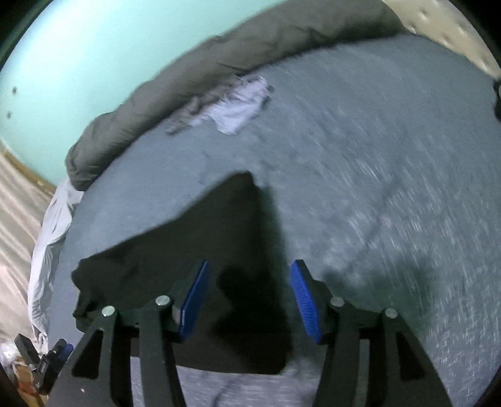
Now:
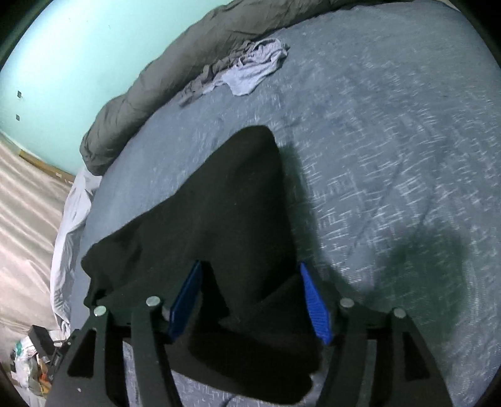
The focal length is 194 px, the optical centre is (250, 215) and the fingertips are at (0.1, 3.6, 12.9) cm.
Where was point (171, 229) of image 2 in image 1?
[167, 251]
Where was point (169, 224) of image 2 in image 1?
[165, 247]
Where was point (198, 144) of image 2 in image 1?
[186, 176]
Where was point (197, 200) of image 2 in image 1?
[192, 228]
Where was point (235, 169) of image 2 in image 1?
[221, 203]
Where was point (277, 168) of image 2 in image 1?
[255, 203]
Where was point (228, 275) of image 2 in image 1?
[220, 285]
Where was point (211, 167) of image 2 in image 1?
[201, 201]
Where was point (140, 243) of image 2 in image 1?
[137, 261]
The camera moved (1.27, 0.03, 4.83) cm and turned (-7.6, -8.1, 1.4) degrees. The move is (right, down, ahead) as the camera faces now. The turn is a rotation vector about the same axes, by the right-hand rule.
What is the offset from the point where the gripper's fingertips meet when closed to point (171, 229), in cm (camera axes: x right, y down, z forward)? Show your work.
Same point in image 1: (167, 251)
Lens distortion: too large to triangulate
Depth ~ 19.4 cm
Right of the camera ~ -8.4 cm
Down from the camera ~ 1.5 cm
From the fingertips = (right, down, depth) - fingertips = (-8.4, 1.5, 19.4) - (0.1, 3.6, 12.9) = (-8.5, -2.1, 6.5) cm
Is that point where the fingertips would close? no
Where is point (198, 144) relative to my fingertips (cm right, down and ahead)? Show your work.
Same point in image 1: (186, 176)
Lens distortion: small
Corrected for the turn = (186, 176) rotated by (7.6, 8.1, -1.4) degrees = (212, 152)
Shift in x = 212 - 198 = 14 px
Pixels from centre = 212 - 250 = -38 px
Depth = (focal length * move right - pixels from centre * move ahead) / shift = (194 * 1.27 - (-38) * 4.83) / 14 = (246.38 - (-183.54)) / 14 = 429.92 / 14 = 30.7 cm
Right of the camera ~ -8.8 cm
Down from the camera ~ -12.1 cm
From the fingertips = (right, down, depth) - fingertips = (-8.8, -12.1, 30.7) - (0.1, 3.6, 12.9) = (-8.9, -15.7, 17.8) cm
Is that point where the fingertips would close? no
